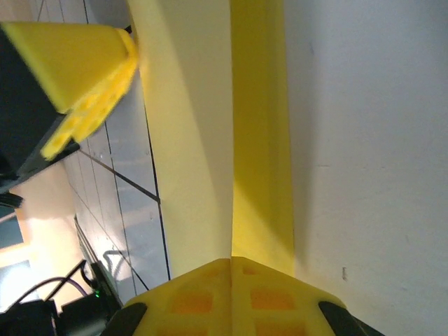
In this image, the paper at x=196, y=140 sits on the gripper's left.
The paper at x=196, y=140 lies ahead of the gripper tips, along the gripper axis, by 4.4 centimetres.
To be aimed dead at the paper at x=196, y=140, I should move in my camera view up.
